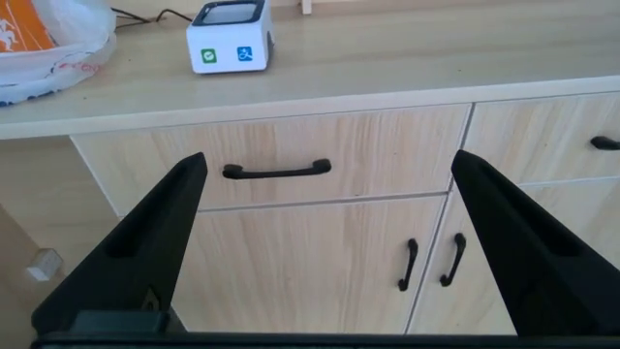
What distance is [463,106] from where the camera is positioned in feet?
1.216

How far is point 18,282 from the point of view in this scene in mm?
1061

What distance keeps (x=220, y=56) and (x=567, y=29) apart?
0.540 m

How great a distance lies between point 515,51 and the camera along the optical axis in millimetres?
434

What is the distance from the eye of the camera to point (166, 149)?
37.1 cm

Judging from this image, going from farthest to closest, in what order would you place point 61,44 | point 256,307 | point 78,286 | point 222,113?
1. point 256,307
2. point 61,44
3. point 222,113
4. point 78,286

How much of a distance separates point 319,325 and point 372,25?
59.7cm

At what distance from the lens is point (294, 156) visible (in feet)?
1.293

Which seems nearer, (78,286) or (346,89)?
(78,286)

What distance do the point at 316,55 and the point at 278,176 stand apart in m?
0.184

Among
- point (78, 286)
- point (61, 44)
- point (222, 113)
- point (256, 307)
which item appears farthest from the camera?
point (256, 307)

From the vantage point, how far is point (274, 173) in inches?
15.40

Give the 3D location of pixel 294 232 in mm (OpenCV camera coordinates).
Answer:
(-20, 91, 488)

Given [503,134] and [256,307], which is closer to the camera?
[503,134]

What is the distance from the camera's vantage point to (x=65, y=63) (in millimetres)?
389

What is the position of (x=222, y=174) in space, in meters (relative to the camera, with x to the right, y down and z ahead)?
(-0.105, 0.002, 0.393)

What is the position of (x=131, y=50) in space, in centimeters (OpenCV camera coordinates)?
(-28.4, -19.8, 51.0)

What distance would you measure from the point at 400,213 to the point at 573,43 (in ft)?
1.152

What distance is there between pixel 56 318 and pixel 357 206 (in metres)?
0.426

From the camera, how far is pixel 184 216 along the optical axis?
0.331ft

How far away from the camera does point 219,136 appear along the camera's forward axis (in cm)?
36.6

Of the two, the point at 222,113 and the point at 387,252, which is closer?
the point at 222,113

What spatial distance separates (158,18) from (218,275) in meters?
0.538
